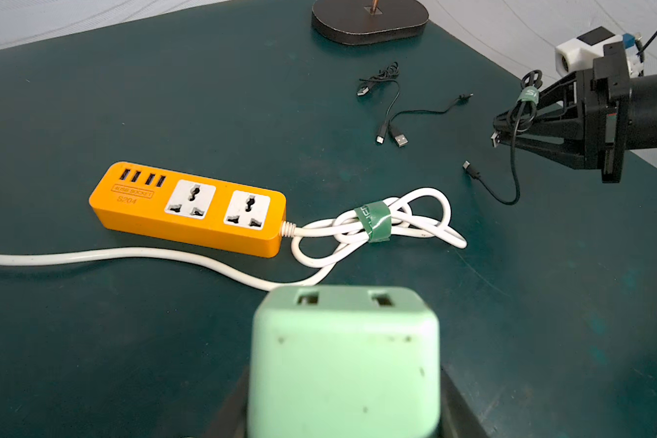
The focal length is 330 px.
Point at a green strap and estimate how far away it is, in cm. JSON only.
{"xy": [372, 212], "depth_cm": 30.8}
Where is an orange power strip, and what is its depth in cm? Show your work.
Position in the image: (143, 200)
Opposite edges: (93, 191), (281, 225)
Size in pixels = √((281 − 93)² + (225 − 191)²) = 191 px
Real size ≈ 15.6 cm
Depth = focal length × real size / size in pixels = 330 × 15.6 / 191 = 27.0 cm
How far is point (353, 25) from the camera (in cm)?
51.7
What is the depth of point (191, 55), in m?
0.442
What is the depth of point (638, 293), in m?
0.339
